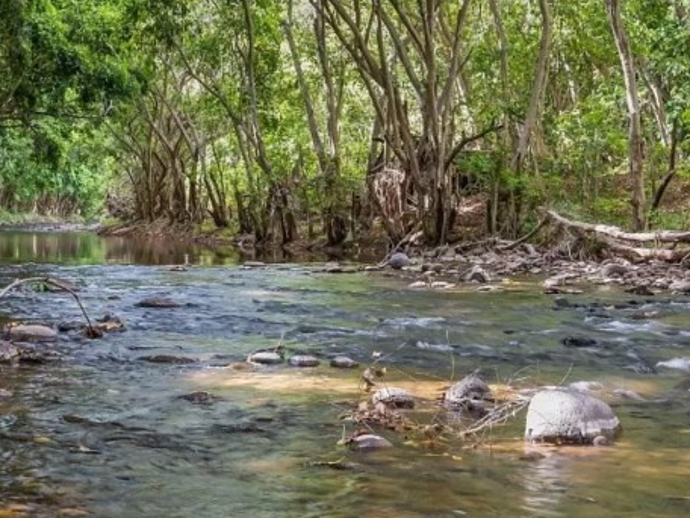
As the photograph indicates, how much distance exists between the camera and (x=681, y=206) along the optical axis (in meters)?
26.3

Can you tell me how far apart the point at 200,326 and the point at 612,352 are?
4.19 meters

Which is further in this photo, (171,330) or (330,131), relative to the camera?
(330,131)

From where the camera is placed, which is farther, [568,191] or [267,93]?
[267,93]

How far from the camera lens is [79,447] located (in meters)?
5.51

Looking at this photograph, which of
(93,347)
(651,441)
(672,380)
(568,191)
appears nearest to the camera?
(651,441)

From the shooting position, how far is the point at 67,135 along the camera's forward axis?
3328 centimetres

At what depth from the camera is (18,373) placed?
784 cm

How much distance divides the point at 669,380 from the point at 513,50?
2460 cm

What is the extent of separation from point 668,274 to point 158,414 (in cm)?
1135

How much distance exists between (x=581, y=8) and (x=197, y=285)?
15.1 m

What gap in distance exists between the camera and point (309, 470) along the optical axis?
5.11 meters

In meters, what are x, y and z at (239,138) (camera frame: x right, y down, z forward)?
(-3.24, -3.69, 32.46)

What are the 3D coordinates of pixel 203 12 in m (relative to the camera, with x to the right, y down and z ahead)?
(-4.41, -7.65, 32.79)

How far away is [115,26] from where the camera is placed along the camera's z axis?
2934cm

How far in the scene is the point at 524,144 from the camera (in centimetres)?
2199

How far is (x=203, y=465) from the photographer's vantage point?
5210 millimetres

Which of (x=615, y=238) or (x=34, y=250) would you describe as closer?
(x=615, y=238)

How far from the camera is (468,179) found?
25891mm

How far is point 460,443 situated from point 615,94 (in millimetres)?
22760

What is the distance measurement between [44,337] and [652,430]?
5743mm

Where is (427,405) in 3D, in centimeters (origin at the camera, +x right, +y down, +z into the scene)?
(52, 92, 679)

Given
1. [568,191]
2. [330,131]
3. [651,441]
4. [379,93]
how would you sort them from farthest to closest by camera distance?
[379,93], [330,131], [568,191], [651,441]
